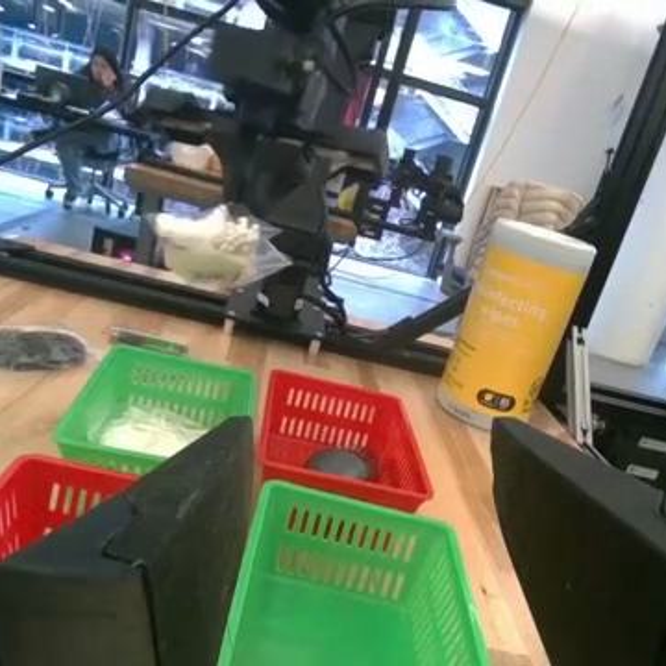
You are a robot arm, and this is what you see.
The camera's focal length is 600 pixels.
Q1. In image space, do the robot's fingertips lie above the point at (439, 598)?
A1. Yes.

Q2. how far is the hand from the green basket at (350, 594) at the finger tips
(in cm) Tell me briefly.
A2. 27.6 cm from the fingertips.

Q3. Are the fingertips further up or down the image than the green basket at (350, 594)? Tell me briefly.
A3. The fingertips are further up in the image.

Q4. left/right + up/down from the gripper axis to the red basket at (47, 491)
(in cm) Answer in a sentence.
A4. It's 15.6 cm to the left and 12.4 cm down in the gripper's frame.

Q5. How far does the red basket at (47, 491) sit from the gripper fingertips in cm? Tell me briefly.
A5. 26.0 cm from the fingertips.

